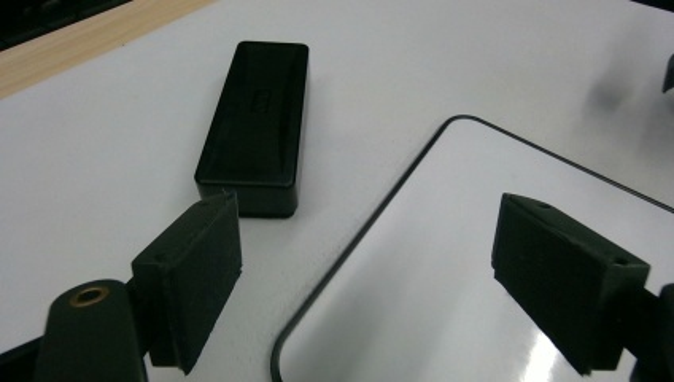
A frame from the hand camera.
Operator: The spot at (418, 271) — depth?
Robot: 17.3 cm
Operator: how far the spot at (38, 48) from the spot at (412, 59)
Robot: 31.8 cm
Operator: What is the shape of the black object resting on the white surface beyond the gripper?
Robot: It is a rectangular block with slightly rounded corners.
Operator: I'd like to know the distance between the spot at (137, 167) and the board at (479, 263).
Robot: 20.2 cm
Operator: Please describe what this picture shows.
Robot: Between the two dark fingers of a gripper, a pale work surface is visible with a small black item and part of a glossy white panel with a dark edge lying on it.
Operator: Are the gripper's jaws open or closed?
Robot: The jaws are open, with a wide gap between them.
Operator: Let me know the depth of the board at (479, 263).
Robot: 17.8 cm
